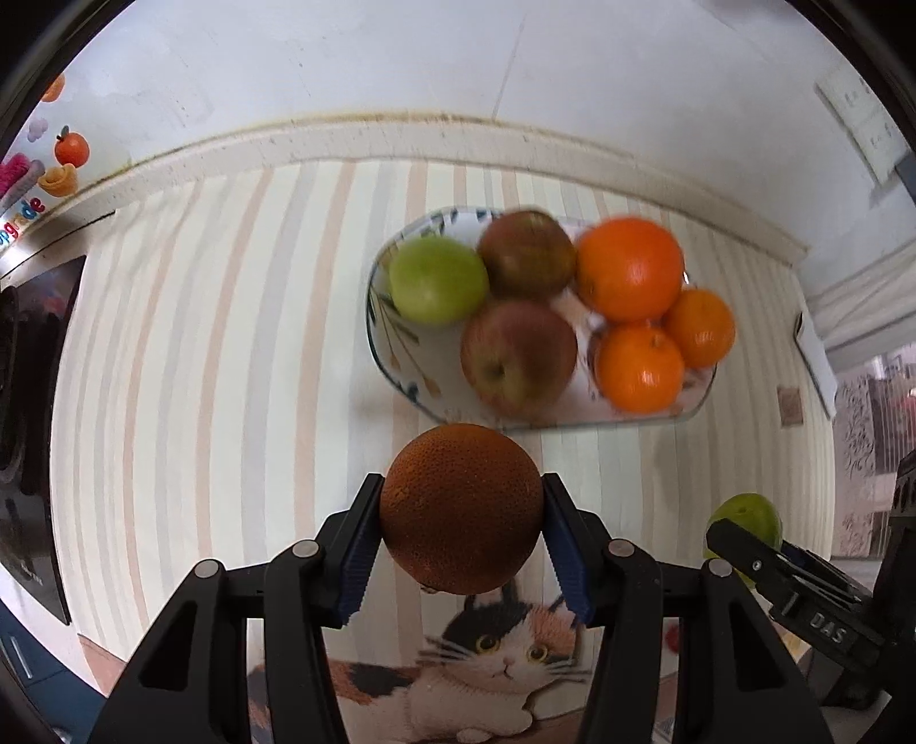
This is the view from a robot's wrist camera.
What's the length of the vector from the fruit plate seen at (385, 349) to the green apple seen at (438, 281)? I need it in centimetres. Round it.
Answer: 5 centimetres
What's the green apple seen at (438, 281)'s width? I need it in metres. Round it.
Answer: 0.06 metres
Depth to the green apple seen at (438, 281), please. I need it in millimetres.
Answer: 179 millimetres
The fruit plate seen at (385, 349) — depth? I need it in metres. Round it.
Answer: 0.20 metres
